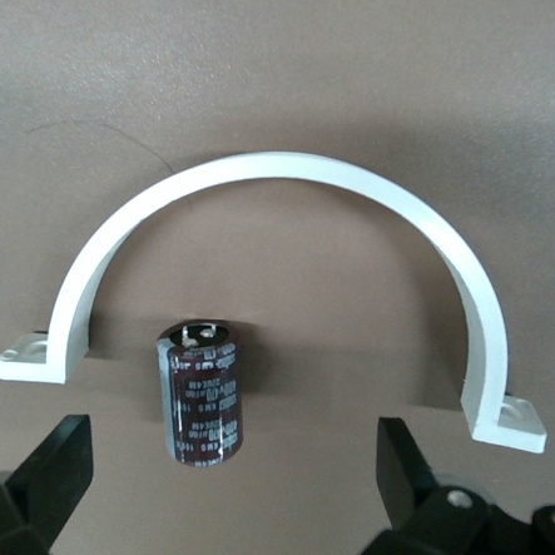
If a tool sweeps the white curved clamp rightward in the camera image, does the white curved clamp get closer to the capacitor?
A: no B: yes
A

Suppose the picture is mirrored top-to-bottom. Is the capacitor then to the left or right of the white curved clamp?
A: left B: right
A

